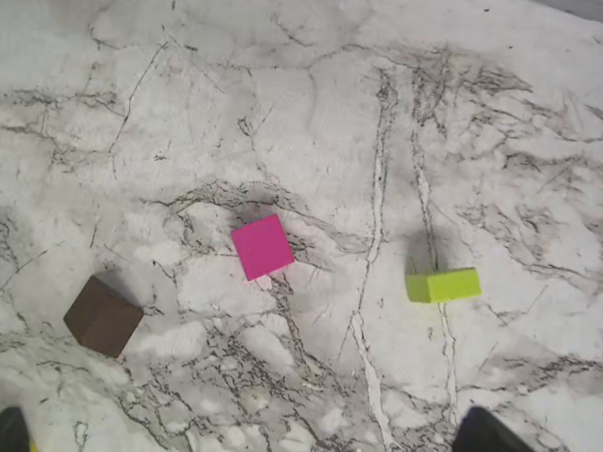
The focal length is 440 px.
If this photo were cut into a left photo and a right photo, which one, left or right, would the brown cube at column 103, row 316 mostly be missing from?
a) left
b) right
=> b)
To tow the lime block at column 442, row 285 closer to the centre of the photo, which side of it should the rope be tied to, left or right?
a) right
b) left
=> b)
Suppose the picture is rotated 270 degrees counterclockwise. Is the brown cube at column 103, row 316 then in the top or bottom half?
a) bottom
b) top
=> b)
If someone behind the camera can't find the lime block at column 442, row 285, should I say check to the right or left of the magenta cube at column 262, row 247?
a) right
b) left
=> a)
